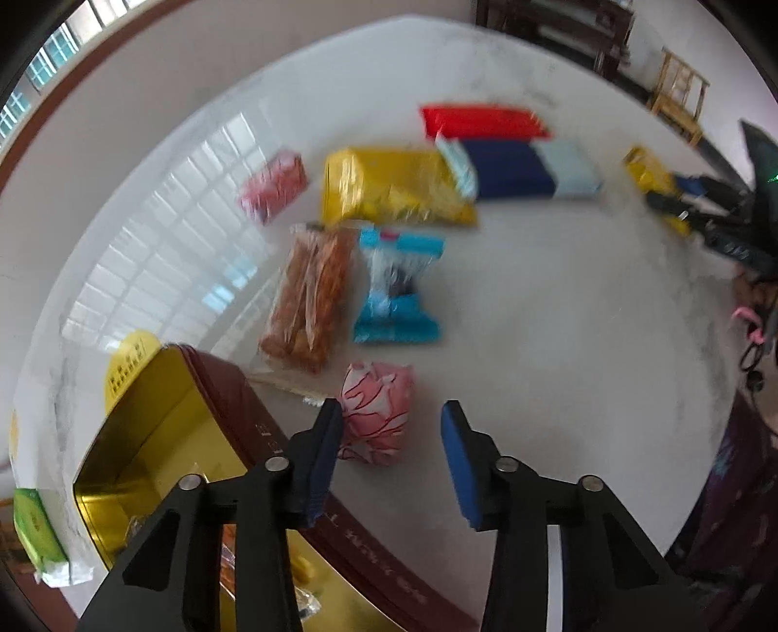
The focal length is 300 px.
Prompt: Between the brown packet at <311, 296> and the red pack, which has the smaller pixel column number, counting from the image's left edge: the brown packet at <311, 296> or the red pack?
Response: the brown packet

Prompt: Which piece, right or left, would the small pink packet at <274, 184> land in if the picture were sliced top to bottom at a point between the red pack and the small pink packet at <274, 184>?
Response: left

Prompt: To crop the light blue packet at <397, 287> out of the photo while keeping the red pack, which edge should you trim from: top or bottom?
Response: bottom

Prompt: In a pixel editor, which arrow, left or right, would you hold to drag a marker placed on the small pink packet at <274, 184> over to the light blue packet at <397, 287>?
Response: right

